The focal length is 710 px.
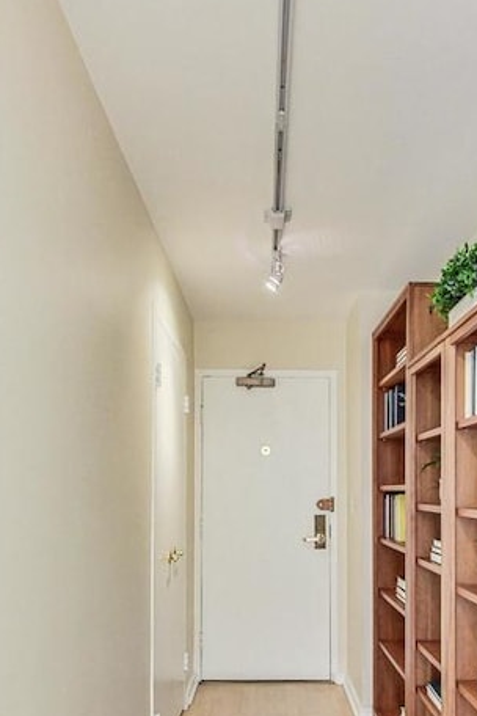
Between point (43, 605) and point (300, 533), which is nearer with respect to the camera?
point (43, 605)

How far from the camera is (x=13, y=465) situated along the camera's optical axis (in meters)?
1.37

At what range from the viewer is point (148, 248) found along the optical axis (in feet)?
9.94

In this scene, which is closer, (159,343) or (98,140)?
(98,140)

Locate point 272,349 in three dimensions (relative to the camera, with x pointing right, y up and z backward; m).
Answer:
(0.23, 0.03, -4.73)

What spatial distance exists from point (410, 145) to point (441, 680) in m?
1.86

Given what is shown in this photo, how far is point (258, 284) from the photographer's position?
401 centimetres

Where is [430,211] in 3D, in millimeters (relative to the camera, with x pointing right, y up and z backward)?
(772, 559, -2974)

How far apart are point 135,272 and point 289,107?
0.83 m

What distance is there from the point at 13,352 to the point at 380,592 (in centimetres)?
286

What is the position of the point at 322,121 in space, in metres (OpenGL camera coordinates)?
(0.26, 0.68, -2.32)

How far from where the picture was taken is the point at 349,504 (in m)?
4.34

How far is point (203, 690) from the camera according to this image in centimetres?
416

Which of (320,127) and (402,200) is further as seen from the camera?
(402,200)

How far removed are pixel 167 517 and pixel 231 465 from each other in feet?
4.31

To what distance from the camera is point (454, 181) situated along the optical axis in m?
2.72

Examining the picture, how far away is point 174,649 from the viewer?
11.0 feet

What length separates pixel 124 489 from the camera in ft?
7.90

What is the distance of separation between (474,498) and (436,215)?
1.25 meters

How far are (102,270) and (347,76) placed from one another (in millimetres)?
858

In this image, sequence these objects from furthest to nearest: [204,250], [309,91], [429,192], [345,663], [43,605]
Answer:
[345,663], [204,250], [429,192], [309,91], [43,605]

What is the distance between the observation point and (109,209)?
2.33 metres

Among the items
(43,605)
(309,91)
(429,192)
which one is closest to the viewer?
(43,605)
